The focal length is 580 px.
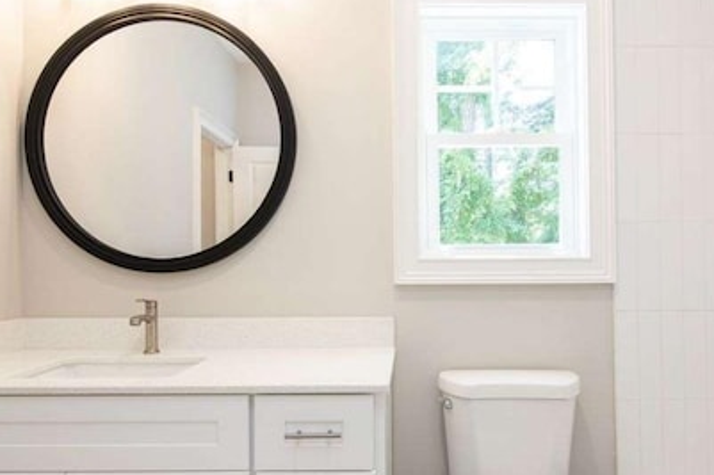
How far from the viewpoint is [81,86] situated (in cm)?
192

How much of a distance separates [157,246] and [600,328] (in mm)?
1443

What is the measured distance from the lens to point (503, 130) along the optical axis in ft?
6.56

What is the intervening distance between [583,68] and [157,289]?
155cm

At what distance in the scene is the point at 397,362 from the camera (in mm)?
1836

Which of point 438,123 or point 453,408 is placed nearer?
point 453,408

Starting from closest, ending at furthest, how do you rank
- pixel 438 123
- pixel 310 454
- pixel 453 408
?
pixel 310 454, pixel 453 408, pixel 438 123

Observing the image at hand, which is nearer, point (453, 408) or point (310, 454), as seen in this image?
point (310, 454)

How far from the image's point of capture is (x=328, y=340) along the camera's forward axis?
6.01 feet

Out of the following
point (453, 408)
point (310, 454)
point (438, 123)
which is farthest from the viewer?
point (438, 123)

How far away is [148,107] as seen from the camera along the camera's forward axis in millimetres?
1891

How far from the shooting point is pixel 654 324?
1.78 metres

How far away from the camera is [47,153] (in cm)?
191

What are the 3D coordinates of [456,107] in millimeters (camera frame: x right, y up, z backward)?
(353, 450, -2029)

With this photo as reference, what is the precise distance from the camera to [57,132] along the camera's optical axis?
6.27 ft

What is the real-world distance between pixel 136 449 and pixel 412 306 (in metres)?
0.89

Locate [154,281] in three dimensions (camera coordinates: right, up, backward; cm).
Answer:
(-64, -15, -189)

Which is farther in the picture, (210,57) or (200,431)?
(210,57)

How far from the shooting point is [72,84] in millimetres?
1919

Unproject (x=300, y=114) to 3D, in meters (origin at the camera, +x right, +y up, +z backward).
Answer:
(-0.18, 0.39, -1.89)

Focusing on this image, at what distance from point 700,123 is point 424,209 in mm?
923

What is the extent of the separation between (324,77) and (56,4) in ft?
2.89

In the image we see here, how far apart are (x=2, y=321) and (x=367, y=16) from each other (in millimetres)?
1466
